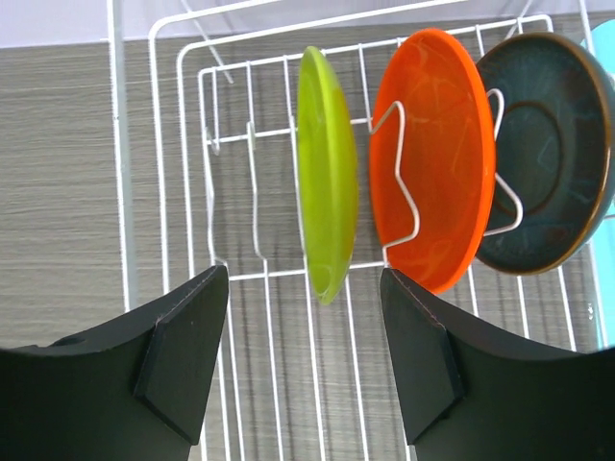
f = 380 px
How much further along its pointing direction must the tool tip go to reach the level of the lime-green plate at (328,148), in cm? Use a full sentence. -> Looking down the gripper's axis, the fingertips are behind the lime-green plate at (328,148) by 4.8 centimeters.
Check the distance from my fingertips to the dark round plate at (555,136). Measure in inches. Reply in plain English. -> Straight-line range from the fingertips to the dark round plate at (555,136): 6.3 inches.
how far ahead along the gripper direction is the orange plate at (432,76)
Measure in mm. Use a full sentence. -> The orange plate at (432,76) lies ahead of the gripper tips, along the gripper axis, by 106 millimeters.
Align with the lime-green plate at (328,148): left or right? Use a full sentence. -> Compared with the jaws, the lime-green plate at (328,148) is off to the right.
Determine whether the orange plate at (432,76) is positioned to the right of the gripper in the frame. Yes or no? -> Yes
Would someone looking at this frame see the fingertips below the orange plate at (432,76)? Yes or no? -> Yes.
